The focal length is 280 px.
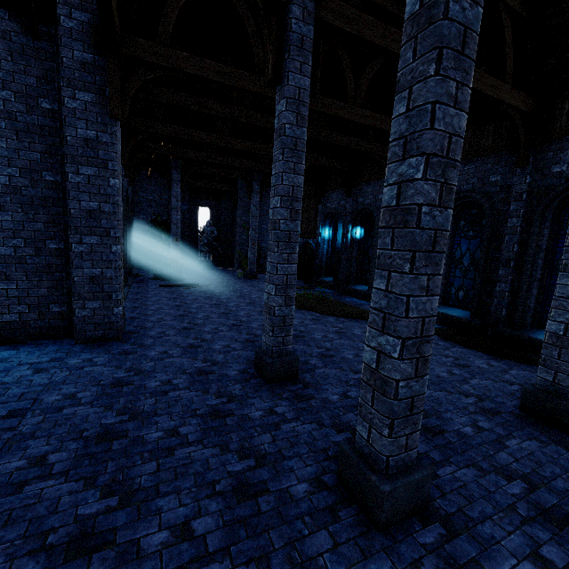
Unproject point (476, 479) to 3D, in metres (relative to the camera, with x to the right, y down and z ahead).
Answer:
(2.39, 2.43, 3.54)

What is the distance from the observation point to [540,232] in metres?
7.86

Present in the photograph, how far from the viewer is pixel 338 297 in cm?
1510

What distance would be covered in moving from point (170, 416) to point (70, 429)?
129cm

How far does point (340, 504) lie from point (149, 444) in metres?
2.50

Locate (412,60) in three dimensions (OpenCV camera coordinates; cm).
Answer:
(112, -196, 248)

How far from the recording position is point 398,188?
263 centimetres

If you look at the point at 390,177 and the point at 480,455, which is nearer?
the point at 390,177

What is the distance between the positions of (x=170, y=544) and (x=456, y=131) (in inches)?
176

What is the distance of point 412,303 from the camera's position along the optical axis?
103 inches

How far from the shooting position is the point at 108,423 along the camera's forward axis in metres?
4.14

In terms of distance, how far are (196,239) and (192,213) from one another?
224 cm

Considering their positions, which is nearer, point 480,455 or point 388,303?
point 388,303

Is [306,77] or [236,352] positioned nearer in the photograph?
[306,77]

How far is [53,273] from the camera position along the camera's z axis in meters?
6.88

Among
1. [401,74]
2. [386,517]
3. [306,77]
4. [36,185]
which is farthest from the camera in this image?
[36,185]

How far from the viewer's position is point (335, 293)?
1612cm

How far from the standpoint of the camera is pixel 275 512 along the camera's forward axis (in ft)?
9.67

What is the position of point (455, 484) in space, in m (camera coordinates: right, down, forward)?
(2.08, 2.42, 3.45)

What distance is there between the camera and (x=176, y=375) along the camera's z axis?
5.68m

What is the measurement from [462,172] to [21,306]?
44.4 ft

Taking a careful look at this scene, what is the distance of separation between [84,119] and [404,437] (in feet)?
27.4

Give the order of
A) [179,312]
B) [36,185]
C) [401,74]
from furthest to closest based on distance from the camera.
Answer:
[179,312]
[36,185]
[401,74]
